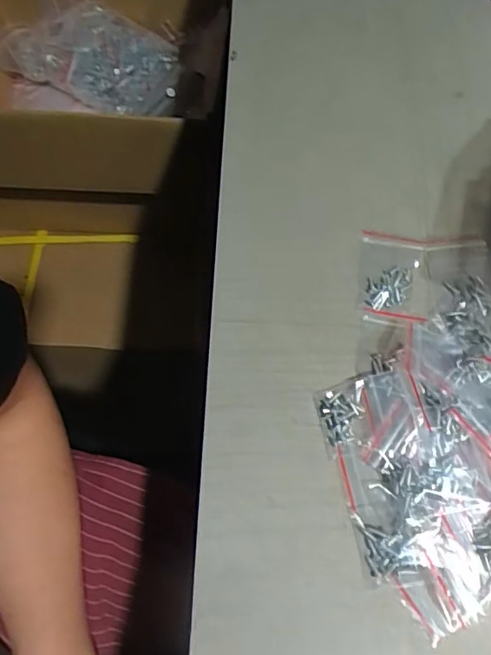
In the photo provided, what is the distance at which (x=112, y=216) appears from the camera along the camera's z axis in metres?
0.85

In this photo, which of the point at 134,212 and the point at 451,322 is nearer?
the point at 451,322

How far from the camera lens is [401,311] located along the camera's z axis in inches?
12.44

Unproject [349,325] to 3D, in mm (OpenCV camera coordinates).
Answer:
(62, -1, 315)

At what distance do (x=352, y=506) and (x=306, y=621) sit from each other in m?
0.06

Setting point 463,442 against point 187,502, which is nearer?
point 463,442

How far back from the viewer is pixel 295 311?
316 millimetres

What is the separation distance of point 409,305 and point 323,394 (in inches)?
3.07

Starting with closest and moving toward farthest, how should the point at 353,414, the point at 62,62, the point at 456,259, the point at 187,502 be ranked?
the point at 353,414 < the point at 456,259 < the point at 187,502 < the point at 62,62

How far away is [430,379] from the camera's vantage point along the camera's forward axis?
0.29 metres

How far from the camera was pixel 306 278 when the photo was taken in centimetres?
32.6

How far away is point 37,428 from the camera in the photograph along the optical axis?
1.392 feet

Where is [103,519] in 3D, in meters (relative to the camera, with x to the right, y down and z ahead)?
(-0.110, 0.149, 0.414)

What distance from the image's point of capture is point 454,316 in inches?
12.20

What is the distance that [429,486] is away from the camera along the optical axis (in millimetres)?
268

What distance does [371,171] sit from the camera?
357 mm

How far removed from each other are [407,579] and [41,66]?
84.3 cm

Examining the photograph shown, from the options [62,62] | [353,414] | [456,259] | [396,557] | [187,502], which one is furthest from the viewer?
[62,62]

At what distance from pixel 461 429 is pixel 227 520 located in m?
0.13

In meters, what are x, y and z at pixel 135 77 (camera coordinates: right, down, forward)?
(-0.148, -0.339, 0.727)

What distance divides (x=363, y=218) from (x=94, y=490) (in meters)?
0.30

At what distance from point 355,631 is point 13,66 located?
89.6 cm

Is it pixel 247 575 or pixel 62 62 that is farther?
pixel 62 62
